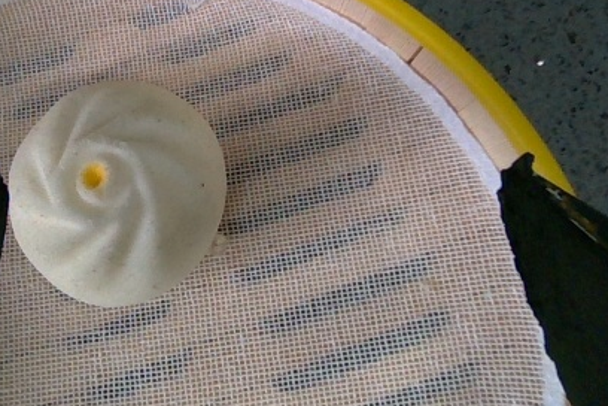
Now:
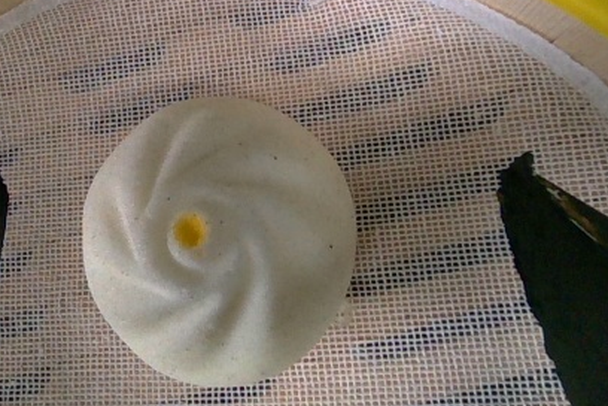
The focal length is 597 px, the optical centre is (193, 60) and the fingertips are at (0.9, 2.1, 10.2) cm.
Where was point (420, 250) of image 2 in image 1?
[280, 194]
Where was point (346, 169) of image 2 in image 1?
[222, 136]
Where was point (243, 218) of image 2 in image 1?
[134, 165]
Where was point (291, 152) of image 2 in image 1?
[172, 117]
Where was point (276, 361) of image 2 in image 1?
[164, 275]
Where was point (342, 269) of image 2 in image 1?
[212, 203]
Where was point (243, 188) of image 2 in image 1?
[134, 143]
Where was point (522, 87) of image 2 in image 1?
[350, 65]
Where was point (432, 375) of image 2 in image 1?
[289, 288]
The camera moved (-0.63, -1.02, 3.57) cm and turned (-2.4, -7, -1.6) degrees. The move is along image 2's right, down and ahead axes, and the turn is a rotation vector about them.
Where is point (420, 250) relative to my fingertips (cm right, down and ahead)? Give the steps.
In image 1: (280, 194)
Lens distortion: small
Corrected for the turn = (280, 194) rotated by (2.4, 7, 1.6) degrees = (352, 174)
Parallax in y = 174 - 250 = -76 px
Pixels from centre = 174 - 60 = 114 px
Depth = (focal length · move down - pixels from centre · move ahead) / parallax = (597 · (-1.02) - 114 · 3.57) / (-76) = (-608.94 - 406.98) / (-76) = -1015.92 / (-76) = 13.4 cm
Right of the camera = (x - centre x) · depth / focal length = (420 - 193) · 13.4 / 597 = 5.1 cm
Down from the camera = (y - centre y) · depth / focal length = (250 - 60) · 13.4 / 597 = 4.3 cm
From the fingertips = (right, down, depth) - fingertips = (5.1, 4.3, 13.4) - (0.9, 2.1, 10.2) = (4.2, 2.2, 3.2) cm
Is that point where the fingertips would close? no
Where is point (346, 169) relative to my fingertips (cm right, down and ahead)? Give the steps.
In image 1: (222, 136)
Lens distortion: small
Corrected for the turn = (222, 136) rotated by (2.4, 7, 1.6) degrees = (294, 113)
Parallax in y = 113 - 169 = -56 px
Pixels from centre = 113 - 60 = 53 px
Depth = (focal length · move down - pixels from centre · move ahead) / parallax = (597 · (-1.02) - 53 · 3.57) / (-56) = (-608.94 - 189.21) / (-56) = -798.15 / (-56) = 14.3 cm
Right of the camera = (x - centre x) · depth / focal length = (346 - 193) · 14.3 / 597 = 3.7 cm
Down from the camera = (y - centre y) · depth / focal length = (169 - 60) · 14.3 / 597 = 2.6 cm
From the fingertips = (right, down, depth) - fingertips = (3.7, 2.6, 14.3) - (0.9, 2.1, 10.2) = (2.8, 0.5, 4.1) cm
Is that point where the fingertips would close? no
